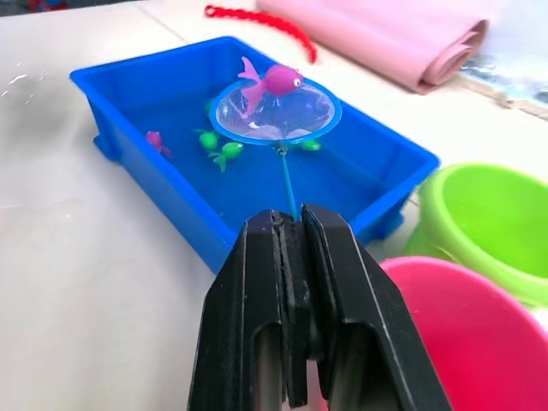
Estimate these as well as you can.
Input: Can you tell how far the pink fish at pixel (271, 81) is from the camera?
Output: Approximately 0.206 metres.
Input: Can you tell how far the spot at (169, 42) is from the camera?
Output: Approximately 0.573 metres.
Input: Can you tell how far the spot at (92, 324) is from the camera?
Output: Approximately 0.237 metres.
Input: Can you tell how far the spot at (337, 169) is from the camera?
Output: Approximately 0.349 metres.
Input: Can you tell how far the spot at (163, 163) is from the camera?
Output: Approximately 0.249 metres.
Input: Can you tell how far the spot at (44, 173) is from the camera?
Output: Approximately 0.334 metres.
